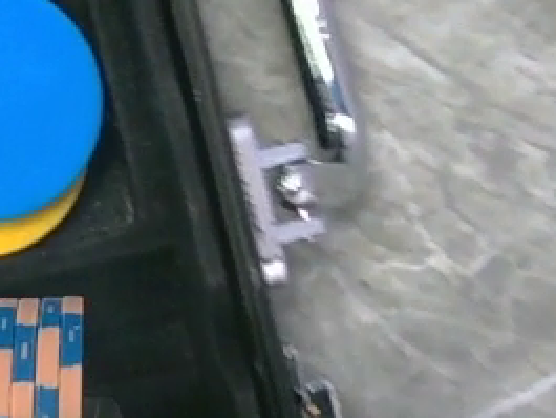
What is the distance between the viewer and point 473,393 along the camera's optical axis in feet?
0.725

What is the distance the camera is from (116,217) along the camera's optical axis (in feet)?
0.660

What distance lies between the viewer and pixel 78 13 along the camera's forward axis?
202 millimetres

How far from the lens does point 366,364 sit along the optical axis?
0.218m

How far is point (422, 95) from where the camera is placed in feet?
0.737

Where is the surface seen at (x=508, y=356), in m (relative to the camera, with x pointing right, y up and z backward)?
(0.051, -0.034, -0.223)

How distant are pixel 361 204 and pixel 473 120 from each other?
0.031 meters

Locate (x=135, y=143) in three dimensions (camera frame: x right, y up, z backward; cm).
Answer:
(-3.0, 1.3, -18.7)

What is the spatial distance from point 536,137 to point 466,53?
25 mm

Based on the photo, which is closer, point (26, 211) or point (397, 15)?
point (26, 211)

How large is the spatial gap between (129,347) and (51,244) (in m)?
0.029

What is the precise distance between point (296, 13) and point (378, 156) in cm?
3.8

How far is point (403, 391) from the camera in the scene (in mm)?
219

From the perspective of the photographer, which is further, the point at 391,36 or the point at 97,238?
the point at 391,36

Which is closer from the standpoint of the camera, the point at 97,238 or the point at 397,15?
the point at 97,238

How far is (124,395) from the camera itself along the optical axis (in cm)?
19.4

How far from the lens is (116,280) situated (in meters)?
0.194

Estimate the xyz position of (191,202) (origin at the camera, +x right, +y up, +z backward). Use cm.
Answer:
(-1.7, 0.1, -17.3)

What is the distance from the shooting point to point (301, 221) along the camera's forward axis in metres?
0.186

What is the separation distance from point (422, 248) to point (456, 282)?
0.011m
